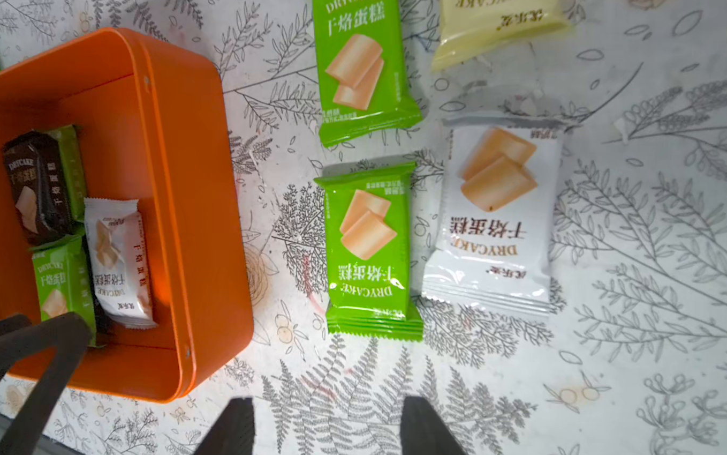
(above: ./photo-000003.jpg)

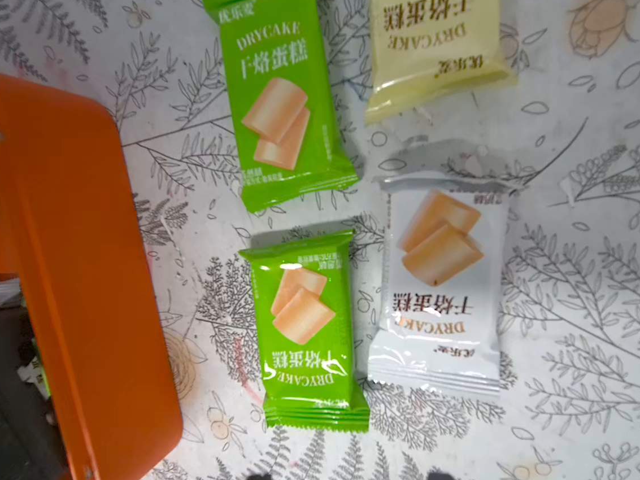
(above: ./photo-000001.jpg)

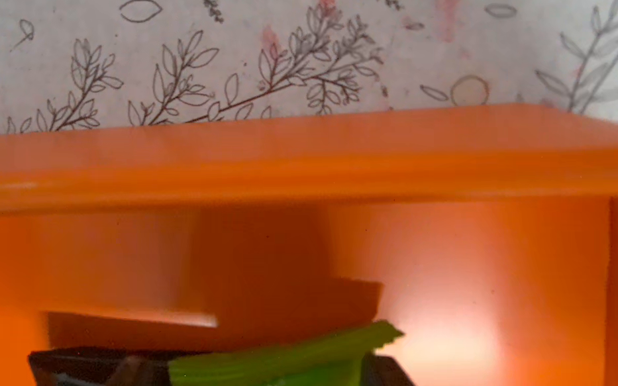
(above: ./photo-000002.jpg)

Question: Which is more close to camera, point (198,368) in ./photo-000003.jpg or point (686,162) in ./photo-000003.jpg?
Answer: point (686,162) in ./photo-000003.jpg

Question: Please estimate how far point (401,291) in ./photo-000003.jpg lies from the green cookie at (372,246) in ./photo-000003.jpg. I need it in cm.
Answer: 2.4 cm

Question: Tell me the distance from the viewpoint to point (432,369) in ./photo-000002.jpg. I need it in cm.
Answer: 12.9 cm

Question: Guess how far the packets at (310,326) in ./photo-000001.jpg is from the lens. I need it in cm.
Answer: 16.0 cm

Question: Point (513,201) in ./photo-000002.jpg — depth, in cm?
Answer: 11.8 cm

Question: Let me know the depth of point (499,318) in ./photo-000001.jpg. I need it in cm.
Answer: 14.9 cm

